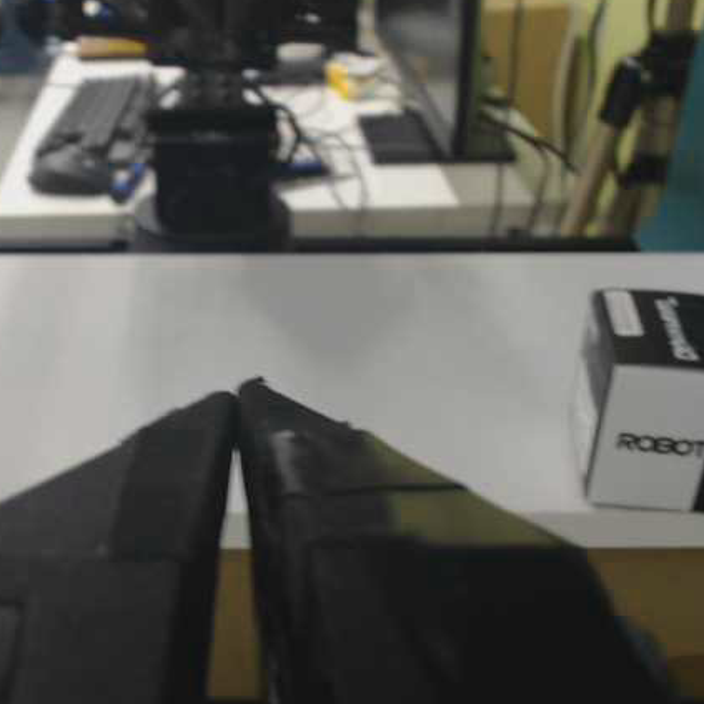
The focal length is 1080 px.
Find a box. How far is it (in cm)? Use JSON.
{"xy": [659, 401], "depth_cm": 35.3}
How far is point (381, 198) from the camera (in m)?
1.16
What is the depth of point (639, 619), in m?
0.42
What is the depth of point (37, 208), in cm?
117.3
